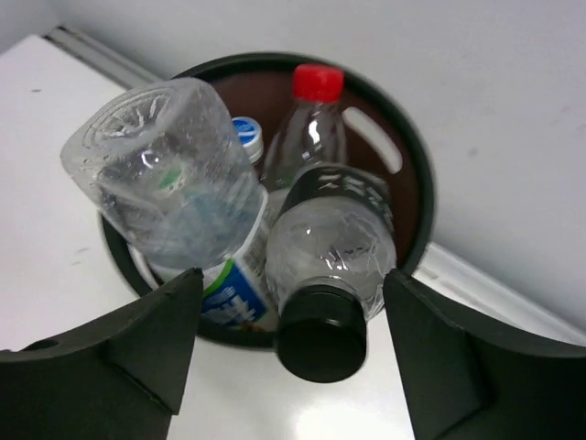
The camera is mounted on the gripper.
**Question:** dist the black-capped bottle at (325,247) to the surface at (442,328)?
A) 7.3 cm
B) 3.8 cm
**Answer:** A

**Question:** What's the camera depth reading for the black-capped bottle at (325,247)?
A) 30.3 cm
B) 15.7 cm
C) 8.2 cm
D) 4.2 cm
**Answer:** B

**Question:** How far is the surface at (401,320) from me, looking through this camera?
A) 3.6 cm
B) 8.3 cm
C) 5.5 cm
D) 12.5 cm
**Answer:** D

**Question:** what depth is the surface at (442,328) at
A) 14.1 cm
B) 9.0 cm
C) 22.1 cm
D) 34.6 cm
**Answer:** B

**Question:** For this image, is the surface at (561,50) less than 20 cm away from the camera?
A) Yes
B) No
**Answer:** B

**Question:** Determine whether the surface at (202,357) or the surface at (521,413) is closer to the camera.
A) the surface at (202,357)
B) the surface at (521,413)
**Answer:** B

